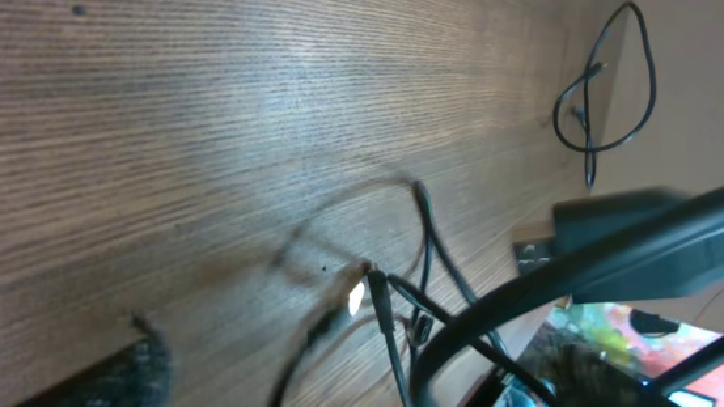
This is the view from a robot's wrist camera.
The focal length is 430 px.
* **the surface at 376,305 depth from viewpoint (centimeters):** 28.3
* **depth reading for the surface at 21,276 (centimeters):** 13.0
* **the surface at 4,113 camera depth (centimeters):** 11.8
* **the surface at 558,179 rearward offset from the surface at 203,227 (centimeters):** 43.3
* **the surface at 191,220 depth (centimeters):** 17.0
* **camera-to-surface at 118,159 distance (centimeters):** 14.4
